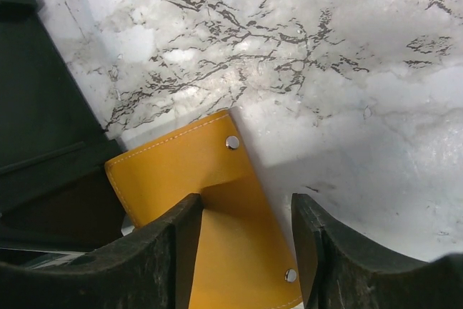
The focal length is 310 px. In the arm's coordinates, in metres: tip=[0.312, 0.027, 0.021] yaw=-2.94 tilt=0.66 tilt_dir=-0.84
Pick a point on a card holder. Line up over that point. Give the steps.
Card holder: pixel (193, 167)
Where the gripper would land: (249, 196)
Error right in the image ≈ -0.030 m
Error up in the image ≈ 0.013 m
Image right, in the arm's axes = (cos(yaw), sin(yaw)) = (cos(-2.94), sin(-2.94)) = (-0.980, -0.200)
Image up, in the arm's axes = (-sin(yaw), cos(yaw)) = (0.200, -0.980)
Move = error right * image right + error up * image up = -0.030 * (-0.980, -0.200) + 0.013 * (0.200, -0.980) = (0.032, -0.007) m
New position = tip + move = (0.312, 0.027) + (0.032, -0.007) = (0.344, 0.020) m
Length of the move = sqrt(0.032^2 + (-0.007)^2) = 0.033 m
Lined up to begin with (within 0.02 m)? 0.033 >= 0.02, so no
